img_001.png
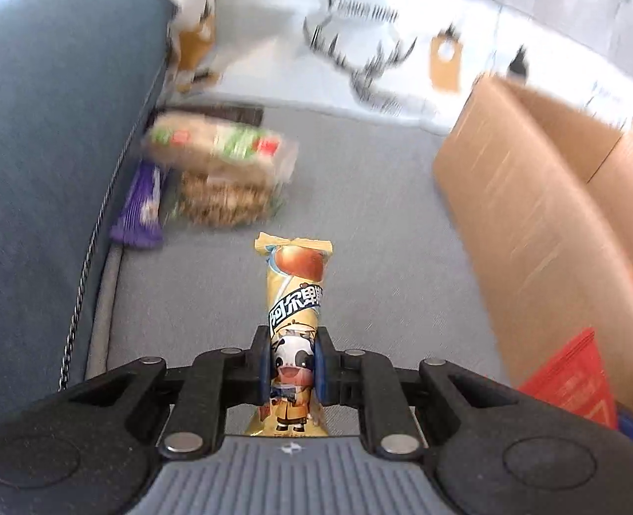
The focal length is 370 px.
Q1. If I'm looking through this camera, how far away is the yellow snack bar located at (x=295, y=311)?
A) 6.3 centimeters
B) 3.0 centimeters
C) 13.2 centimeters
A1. C

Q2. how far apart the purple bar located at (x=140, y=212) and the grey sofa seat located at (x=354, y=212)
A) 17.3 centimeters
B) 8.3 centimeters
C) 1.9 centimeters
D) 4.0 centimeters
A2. A

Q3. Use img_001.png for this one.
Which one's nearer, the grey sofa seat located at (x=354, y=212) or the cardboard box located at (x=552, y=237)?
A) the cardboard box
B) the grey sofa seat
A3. A

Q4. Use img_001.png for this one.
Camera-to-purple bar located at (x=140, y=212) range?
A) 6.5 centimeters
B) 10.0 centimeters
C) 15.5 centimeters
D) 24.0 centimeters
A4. D

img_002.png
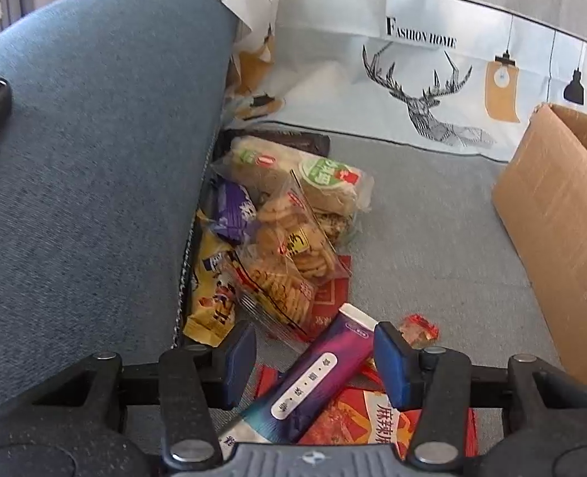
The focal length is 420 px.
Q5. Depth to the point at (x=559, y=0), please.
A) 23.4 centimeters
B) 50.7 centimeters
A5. B

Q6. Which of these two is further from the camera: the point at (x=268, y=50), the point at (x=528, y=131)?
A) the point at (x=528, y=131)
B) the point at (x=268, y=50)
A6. B

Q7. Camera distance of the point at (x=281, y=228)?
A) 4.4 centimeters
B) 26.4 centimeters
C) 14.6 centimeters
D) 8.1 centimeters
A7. B

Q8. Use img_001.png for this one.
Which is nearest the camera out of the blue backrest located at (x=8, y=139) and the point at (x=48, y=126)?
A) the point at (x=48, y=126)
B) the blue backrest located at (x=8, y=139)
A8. B

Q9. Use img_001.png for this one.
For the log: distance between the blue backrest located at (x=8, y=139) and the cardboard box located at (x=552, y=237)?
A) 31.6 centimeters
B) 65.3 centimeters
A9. A

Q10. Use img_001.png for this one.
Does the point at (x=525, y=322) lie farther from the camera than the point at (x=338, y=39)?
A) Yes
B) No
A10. B

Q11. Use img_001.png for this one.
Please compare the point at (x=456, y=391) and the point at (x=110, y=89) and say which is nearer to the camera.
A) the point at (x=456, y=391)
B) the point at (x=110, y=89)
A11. A

